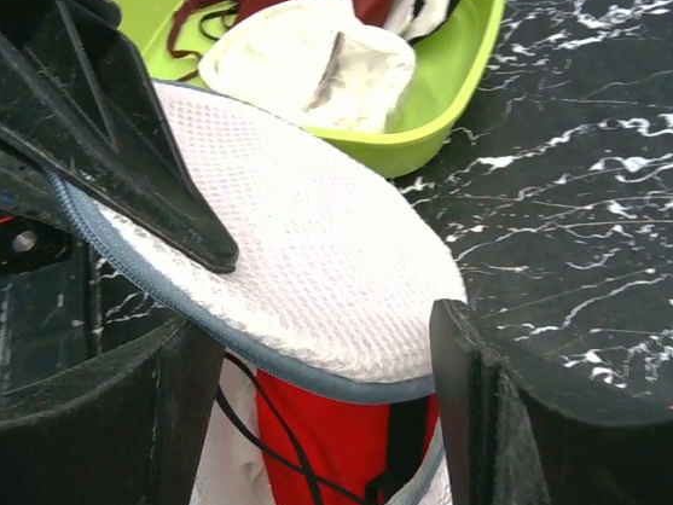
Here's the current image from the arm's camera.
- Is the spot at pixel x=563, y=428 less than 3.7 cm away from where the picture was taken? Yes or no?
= no
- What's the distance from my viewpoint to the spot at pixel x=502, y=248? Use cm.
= 39.4
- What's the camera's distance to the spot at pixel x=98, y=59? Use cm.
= 15.0
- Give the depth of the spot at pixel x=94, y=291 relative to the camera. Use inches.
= 16.7
